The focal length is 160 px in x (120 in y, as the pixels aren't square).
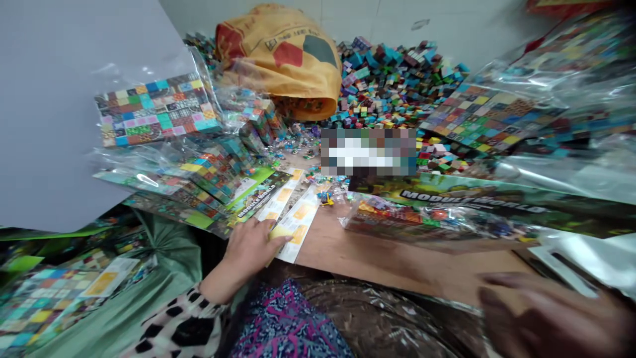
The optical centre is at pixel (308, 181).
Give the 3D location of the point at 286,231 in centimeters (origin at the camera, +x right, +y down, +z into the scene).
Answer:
(-4.7, 14.1, 33.6)

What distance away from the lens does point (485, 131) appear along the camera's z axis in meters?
0.389

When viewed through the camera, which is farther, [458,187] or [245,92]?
[245,92]

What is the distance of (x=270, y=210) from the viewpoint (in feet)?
1.247

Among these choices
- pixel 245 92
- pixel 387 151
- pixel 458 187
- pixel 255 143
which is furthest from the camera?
pixel 387 151

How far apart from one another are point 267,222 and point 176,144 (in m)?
0.250

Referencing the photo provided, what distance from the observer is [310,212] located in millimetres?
359

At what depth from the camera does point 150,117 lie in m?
0.287

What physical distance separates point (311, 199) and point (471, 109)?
49.7 centimetres

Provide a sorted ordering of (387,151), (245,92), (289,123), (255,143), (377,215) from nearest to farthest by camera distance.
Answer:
(377,215) → (245,92) → (255,143) → (289,123) → (387,151)

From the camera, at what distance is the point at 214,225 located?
35.6cm

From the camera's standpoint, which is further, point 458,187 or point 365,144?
point 365,144

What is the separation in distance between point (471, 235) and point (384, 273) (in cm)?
16.1

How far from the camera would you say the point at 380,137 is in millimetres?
572

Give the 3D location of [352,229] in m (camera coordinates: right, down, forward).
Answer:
(0.086, 0.126, 0.312)

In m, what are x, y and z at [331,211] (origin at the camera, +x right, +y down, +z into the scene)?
(0.051, 0.091, 0.364)

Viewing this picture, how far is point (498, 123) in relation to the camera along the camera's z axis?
0.369 meters

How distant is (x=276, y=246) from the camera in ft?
0.924

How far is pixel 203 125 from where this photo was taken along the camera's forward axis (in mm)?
292

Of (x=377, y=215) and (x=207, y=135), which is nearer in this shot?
(x=377, y=215)

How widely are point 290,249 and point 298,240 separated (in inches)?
1.01

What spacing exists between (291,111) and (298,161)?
20.3 centimetres

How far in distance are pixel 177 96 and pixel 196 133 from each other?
0.092 metres
